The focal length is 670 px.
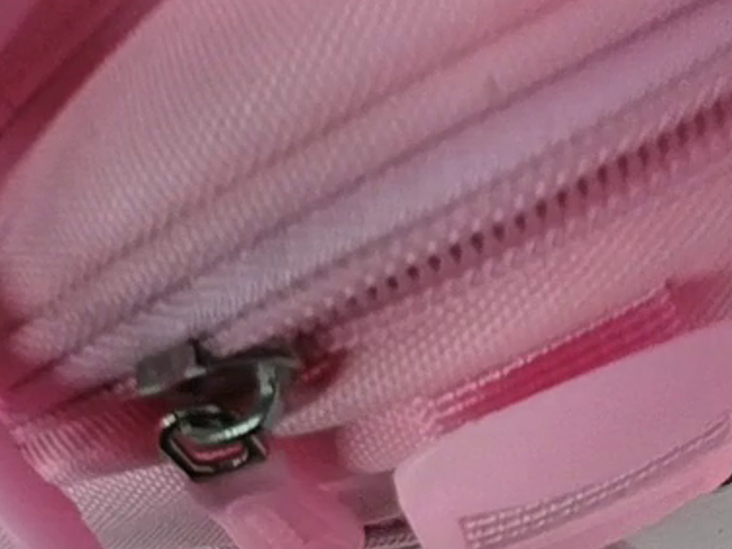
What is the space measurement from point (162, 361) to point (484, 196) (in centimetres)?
3.1

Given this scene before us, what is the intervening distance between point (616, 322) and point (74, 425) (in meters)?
0.052

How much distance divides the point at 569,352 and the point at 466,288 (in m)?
0.012

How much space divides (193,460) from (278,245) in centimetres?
2.4

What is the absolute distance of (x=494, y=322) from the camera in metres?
0.056

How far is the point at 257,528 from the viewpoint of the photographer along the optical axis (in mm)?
63

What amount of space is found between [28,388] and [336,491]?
3.3cm

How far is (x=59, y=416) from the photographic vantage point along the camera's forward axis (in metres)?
0.061

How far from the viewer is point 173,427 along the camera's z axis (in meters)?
0.060

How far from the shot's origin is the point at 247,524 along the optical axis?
0.063 meters

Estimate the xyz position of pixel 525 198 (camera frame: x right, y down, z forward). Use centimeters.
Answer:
(1.2, -0.6, 5.1)

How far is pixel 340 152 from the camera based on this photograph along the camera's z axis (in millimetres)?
50

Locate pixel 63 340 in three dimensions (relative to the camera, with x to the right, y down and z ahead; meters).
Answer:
(-0.027, 0.006, 0.057)

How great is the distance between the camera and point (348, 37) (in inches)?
1.86

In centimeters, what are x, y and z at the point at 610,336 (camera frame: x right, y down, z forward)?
(2.2, 0.6, 5.7)

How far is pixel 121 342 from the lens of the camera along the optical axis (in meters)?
0.056

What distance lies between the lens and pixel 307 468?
2.55 inches

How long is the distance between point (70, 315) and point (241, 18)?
0.098ft
